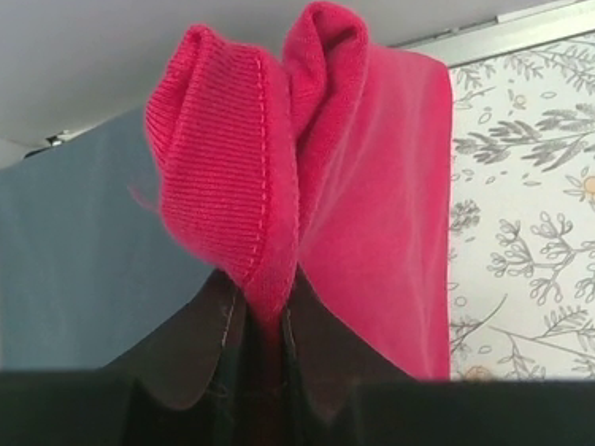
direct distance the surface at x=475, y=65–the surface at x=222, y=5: 17 cm
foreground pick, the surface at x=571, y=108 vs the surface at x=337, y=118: the surface at x=337, y=118
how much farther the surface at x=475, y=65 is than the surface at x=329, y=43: 26 cm
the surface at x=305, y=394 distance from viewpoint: 7 cm
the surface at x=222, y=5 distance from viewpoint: 37 cm
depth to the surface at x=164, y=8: 36 cm
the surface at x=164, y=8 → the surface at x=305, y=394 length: 34 cm
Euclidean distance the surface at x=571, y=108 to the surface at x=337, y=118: 30 cm
